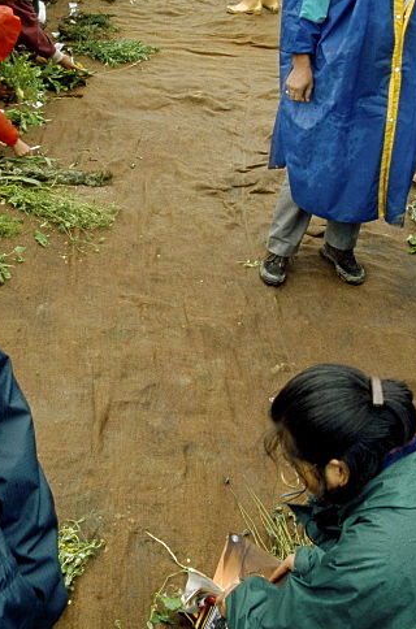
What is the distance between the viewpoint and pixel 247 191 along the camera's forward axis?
471 cm

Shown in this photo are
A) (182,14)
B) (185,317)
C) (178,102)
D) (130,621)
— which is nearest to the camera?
(130,621)

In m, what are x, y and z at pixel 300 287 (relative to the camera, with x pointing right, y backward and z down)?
(0.52, -3.93, -0.16)

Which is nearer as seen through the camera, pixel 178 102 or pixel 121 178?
pixel 121 178

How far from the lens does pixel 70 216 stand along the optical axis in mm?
4162

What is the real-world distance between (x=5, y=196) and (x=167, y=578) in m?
2.62

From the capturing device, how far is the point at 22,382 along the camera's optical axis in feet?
10.5

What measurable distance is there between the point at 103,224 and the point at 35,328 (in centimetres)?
96

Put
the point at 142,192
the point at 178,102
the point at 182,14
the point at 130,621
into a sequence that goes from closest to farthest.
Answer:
the point at 130,621 < the point at 142,192 < the point at 178,102 < the point at 182,14

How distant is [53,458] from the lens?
2921mm

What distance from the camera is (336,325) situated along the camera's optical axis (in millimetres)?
3713

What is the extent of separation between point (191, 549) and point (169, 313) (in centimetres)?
132

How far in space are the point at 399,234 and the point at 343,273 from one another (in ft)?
2.45

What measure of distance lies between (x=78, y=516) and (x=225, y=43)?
5236 millimetres

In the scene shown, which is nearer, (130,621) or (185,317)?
(130,621)

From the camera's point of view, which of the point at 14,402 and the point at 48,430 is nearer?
the point at 14,402

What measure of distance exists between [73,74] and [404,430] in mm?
4796

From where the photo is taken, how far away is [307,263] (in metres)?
4.11

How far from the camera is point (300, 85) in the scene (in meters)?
3.16

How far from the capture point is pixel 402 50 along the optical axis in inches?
121

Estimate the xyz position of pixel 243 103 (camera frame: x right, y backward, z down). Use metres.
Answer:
(0.30, -5.69, -1.79)

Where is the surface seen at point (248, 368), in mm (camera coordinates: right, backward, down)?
(197, -3439, 244)

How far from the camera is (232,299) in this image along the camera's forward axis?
383 cm
